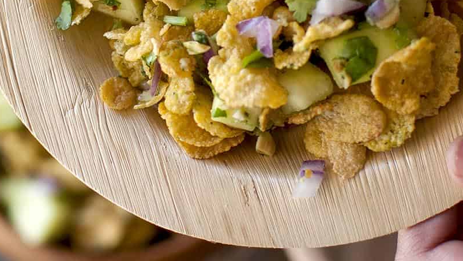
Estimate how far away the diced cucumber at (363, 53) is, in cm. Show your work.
Endpoints: (328, 69), (409, 34)
Physical size: about 2.4 cm
Apparent size = sqrt((409 - 328)^2 + (69 - 34)^2) = 88 px
Focal length: about 1690 px
Depth = focal length * physical size / apparent size = 1690 * 2.4 / 88 = 46.1 cm
